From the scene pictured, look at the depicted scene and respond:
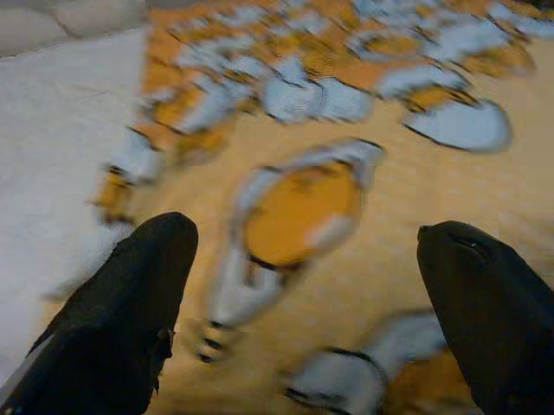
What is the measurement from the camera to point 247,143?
48.2cm

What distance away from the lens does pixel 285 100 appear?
57.4 cm

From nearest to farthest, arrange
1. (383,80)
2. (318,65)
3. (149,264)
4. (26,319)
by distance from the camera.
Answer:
(149,264) < (26,319) < (383,80) < (318,65)

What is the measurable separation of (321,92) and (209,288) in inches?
15.41

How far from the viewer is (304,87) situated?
0.606 meters

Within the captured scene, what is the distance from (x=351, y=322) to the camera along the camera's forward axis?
13.34 inches

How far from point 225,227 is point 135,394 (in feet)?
1.043

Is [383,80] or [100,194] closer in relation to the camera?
[100,194]

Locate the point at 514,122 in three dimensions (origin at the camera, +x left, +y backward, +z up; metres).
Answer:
(-0.314, -0.473, 0.115)

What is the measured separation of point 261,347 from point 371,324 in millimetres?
107

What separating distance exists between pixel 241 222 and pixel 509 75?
0.506m

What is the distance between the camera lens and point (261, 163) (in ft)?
1.478

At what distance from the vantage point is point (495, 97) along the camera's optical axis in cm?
52.5

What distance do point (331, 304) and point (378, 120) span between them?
28.9 centimetres

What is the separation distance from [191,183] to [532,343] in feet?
1.274

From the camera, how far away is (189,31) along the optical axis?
1.015m

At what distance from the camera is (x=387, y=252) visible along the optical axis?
339mm

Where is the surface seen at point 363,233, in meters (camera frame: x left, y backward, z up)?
(-0.083, -0.354, -0.026)

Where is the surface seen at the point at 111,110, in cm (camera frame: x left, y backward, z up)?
(33.3, -69.3, 19.2)

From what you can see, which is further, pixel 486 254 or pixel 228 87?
pixel 228 87

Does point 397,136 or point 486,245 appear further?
point 397,136

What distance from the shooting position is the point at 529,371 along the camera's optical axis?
0.062m

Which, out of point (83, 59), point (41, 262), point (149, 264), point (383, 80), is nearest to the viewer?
point (149, 264)
